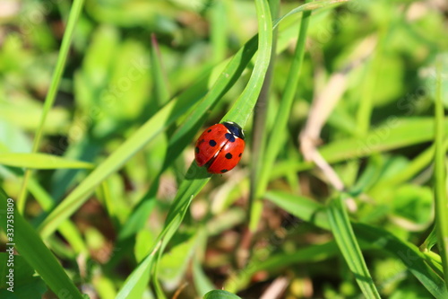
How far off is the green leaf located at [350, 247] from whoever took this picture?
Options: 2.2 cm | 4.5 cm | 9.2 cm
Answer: 9.2 cm
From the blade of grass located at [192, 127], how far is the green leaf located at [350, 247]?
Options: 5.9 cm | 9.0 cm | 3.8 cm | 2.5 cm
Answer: 2.5 cm
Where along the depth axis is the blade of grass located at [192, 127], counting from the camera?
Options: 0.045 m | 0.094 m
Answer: 0.094 m
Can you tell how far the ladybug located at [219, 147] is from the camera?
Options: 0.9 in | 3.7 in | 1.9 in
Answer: 3.7 in
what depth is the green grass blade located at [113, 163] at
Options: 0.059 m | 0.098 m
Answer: 0.098 m
